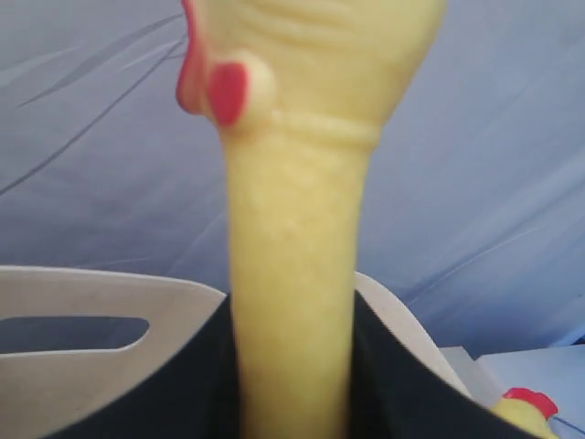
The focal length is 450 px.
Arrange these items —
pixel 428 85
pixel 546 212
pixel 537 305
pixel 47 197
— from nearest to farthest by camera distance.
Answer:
pixel 47 197 → pixel 428 85 → pixel 546 212 → pixel 537 305

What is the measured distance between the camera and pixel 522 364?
1.011 metres

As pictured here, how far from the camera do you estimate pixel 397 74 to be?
3.02 inches

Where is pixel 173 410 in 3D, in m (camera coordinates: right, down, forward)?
(-0.017, 0.030, 0.064)

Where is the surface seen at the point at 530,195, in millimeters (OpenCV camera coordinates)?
(405, -7, 767)

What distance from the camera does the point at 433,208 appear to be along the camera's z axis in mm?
662

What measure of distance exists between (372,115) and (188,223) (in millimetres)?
412

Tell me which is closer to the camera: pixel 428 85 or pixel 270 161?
pixel 270 161

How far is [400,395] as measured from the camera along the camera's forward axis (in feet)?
0.230

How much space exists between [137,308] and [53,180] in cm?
20.1

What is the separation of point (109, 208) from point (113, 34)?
0.168m

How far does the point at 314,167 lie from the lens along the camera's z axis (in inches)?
2.99

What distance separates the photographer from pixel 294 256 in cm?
7.8

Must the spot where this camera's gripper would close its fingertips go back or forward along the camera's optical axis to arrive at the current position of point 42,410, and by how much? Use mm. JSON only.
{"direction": "forward", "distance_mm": 96}

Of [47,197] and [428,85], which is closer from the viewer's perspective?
[47,197]

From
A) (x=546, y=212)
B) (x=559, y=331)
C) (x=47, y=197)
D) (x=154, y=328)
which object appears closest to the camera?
(x=154, y=328)

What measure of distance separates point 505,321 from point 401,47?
1.404 metres

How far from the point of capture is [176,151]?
39.7 centimetres

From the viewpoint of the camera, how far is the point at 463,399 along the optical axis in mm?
70

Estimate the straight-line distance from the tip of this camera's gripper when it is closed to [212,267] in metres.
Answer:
0.434

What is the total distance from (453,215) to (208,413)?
69.1 centimetres

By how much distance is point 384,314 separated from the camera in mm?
412

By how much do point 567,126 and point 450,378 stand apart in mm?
461

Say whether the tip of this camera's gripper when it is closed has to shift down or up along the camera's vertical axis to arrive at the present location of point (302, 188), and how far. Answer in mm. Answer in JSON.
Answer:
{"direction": "up", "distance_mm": 34}

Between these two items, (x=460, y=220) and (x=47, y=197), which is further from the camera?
(x=460, y=220)

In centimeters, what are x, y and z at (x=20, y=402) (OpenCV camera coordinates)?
(-12.2, 9.2, 20.4)

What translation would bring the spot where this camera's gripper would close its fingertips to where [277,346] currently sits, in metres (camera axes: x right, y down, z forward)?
(-0.004, -0.006, -0.039)
